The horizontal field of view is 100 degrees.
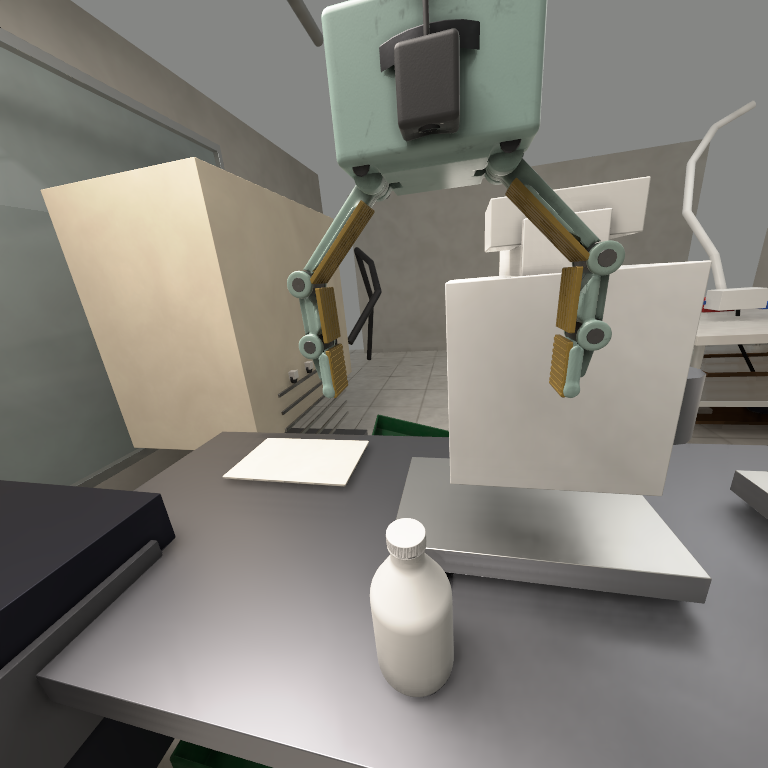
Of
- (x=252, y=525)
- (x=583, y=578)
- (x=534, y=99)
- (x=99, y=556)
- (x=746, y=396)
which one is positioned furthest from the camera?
(x=746, y=396)

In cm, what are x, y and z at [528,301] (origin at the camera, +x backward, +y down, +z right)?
(-41.9, -10.8, 18.9)

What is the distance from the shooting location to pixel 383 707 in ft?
1.35

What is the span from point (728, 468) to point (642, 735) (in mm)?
741

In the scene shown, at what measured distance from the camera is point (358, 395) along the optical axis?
4.16m

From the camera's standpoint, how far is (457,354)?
461 millimetres

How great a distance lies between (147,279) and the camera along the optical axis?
1.23m

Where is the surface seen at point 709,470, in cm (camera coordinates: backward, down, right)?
(-80.1, 21.7, 81.5)

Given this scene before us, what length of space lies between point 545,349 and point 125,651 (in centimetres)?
78.6

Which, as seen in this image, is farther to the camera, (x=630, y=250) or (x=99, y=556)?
(x=630, y=250)

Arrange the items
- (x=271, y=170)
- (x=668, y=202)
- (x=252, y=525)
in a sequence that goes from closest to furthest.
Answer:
(x=252, y=525) → (x=271, y=170) → (x=668, y=202)

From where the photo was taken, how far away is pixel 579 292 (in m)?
0.21

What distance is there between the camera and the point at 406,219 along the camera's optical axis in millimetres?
5668

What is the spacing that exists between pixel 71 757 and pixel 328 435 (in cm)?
83.5

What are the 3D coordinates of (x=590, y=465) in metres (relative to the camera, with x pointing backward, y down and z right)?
(-0.470, 0.120, 0.303)

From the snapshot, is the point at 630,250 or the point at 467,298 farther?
the point at 630,250

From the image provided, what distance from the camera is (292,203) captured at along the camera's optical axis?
65.49 inches

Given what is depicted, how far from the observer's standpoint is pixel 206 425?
4.596 ft

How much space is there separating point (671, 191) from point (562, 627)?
21.995 feet

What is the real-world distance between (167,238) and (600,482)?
1465 mm

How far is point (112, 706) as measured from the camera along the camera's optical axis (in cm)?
45.7

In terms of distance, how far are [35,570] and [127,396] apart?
112.7cm

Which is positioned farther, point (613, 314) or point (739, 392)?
point (739, 392)
